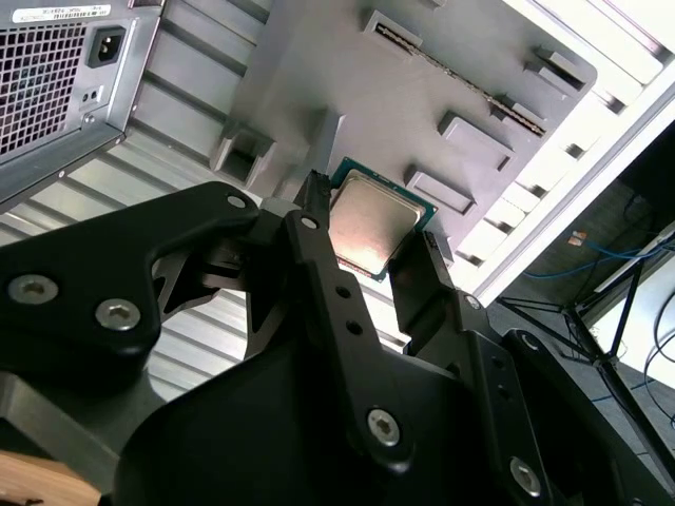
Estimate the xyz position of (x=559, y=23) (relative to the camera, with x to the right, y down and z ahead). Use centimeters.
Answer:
(14.8, -15.1, 27.4)

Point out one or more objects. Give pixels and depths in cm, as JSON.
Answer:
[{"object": "cpu", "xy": [369, 221], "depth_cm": 14.8}]

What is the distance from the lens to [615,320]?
1280 mm

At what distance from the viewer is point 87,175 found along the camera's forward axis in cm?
35.4

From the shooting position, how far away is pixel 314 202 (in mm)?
128

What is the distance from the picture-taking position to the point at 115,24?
10.20 inches

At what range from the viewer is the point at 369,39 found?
11.13 inches

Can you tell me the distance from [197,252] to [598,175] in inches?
13.33

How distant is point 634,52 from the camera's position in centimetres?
28.3

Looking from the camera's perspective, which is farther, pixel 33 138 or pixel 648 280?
pixel 648 280

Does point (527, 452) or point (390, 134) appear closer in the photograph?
point (527, 452)

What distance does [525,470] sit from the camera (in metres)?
0.07

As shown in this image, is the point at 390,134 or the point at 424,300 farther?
the point at 390,134

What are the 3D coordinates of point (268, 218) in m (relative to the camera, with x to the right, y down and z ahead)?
(-0.019, -0.009, 0.117)

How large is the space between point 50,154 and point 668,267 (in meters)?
1.47

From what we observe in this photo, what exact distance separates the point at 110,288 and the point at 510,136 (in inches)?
12.10

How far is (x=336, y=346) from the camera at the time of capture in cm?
7.3

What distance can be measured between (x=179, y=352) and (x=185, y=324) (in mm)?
45
